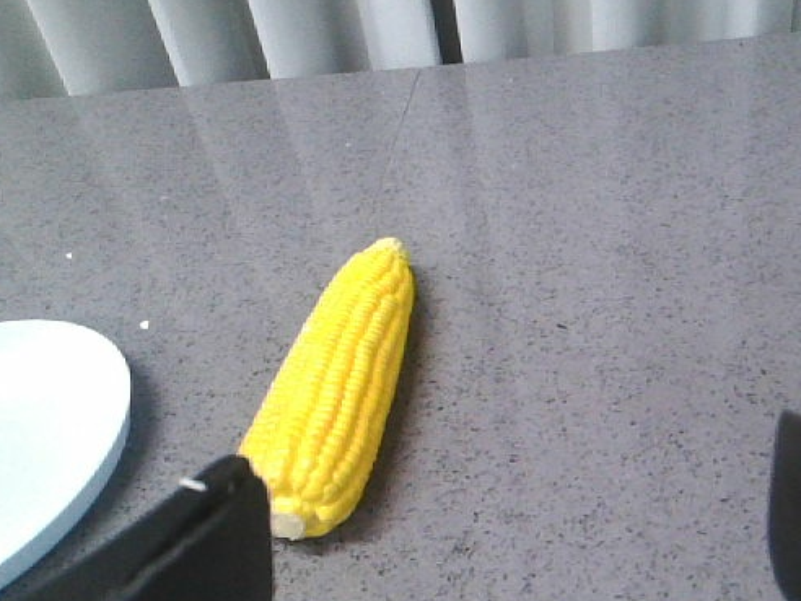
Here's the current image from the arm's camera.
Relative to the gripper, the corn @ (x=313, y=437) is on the left.
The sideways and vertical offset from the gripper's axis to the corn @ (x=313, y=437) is 7.9cm to the left and 9.0cm down.
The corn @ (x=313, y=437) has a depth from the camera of 30.6cm.
